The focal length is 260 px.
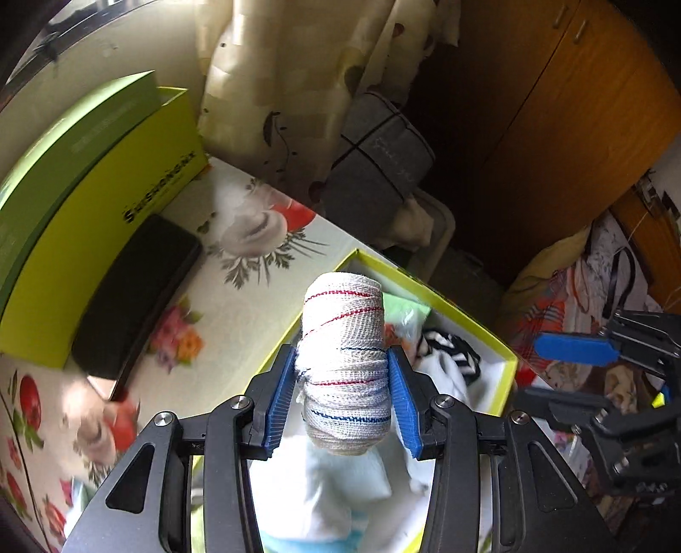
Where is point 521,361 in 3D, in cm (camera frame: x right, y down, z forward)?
(16.5, 6.9, 18.8)

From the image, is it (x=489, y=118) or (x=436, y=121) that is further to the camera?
(x=436, y=121)

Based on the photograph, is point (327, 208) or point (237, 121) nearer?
point (237, 121)

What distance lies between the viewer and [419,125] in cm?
66.5

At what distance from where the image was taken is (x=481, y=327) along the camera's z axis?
0.166m

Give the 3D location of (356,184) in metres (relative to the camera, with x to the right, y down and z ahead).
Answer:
(0.032, -0.182, 0.448)

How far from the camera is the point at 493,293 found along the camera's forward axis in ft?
2.988

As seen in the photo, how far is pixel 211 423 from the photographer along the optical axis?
66 mm

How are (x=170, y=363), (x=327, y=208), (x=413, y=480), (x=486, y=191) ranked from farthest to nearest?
(x=486, y=191), (x=327, y=208), (x=170, y=363), (x=413, y=480)

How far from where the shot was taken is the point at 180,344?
0.168 metres

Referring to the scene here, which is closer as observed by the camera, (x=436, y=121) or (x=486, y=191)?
(x=436, y=121)

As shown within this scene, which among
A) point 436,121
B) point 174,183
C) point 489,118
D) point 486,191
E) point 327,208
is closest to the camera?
point 174,183

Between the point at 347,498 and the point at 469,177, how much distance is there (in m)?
0.860

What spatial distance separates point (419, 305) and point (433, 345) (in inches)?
1.18

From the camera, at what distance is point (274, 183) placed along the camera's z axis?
0.326 m

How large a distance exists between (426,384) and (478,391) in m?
0.128

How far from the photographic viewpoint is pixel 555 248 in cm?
64.1

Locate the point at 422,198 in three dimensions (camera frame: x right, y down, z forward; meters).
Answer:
(0.233, -0.246, 0.682)

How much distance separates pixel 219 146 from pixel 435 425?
310 mm

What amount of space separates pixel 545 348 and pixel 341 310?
0.422 ft

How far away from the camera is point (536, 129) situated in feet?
1.496

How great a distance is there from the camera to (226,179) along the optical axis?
0.747 feet

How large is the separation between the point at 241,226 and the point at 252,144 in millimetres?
106
